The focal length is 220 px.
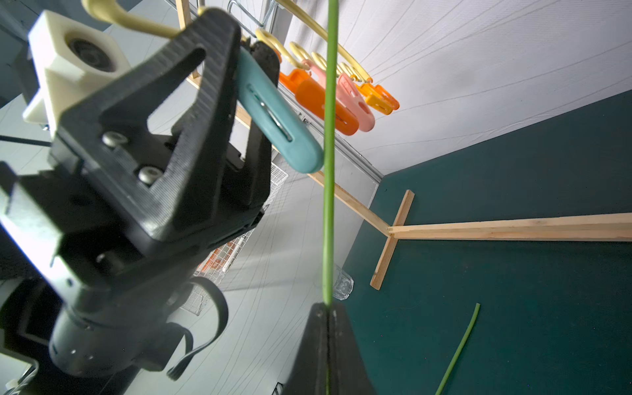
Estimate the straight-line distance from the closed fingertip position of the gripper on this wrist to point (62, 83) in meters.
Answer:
0.163

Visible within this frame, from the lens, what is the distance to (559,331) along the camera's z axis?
0.855 ft

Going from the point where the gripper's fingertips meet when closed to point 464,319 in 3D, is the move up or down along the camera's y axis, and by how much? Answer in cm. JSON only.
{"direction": "down", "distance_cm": 13.8}

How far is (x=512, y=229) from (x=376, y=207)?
1.501 feet

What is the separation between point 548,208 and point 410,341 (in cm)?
30.4

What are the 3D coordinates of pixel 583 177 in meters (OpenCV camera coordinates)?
(0.392, -0.019, 0.333)

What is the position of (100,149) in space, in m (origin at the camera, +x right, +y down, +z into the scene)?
(-0.084, -0.015, 0.083)

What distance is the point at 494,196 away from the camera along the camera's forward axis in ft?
1.434

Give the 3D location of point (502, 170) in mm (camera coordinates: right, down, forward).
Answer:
(371, -42, 459)

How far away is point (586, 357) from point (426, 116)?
51.5 centimetres

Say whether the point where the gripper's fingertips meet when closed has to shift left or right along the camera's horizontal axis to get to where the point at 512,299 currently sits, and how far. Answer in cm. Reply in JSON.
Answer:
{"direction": "right", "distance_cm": 26.8}

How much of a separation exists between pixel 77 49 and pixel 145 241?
0.353 feet

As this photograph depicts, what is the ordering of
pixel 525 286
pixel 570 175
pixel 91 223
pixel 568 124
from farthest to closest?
pixel 568 124 → pixel 570 175 → pixel 525 286 → pixel 91 223

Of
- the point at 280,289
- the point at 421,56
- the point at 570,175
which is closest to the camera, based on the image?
the point at 570,175

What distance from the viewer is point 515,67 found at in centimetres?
42.5

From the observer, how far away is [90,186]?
86 mm

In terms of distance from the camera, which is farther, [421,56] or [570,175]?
[421,56]

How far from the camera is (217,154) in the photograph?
9.1cm

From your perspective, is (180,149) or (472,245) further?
(472,245)

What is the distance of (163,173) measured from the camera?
0.302ft

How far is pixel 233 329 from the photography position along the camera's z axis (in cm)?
64.8

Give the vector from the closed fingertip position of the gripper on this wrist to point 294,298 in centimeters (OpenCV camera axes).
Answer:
(-9.4, 27.0, 62.3)

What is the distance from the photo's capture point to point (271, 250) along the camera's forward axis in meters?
0.714

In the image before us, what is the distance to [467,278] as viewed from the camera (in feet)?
1.261

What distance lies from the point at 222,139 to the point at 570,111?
0.609 m

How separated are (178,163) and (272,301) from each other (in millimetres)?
702

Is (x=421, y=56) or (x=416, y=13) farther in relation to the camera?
(x=421, y=56)
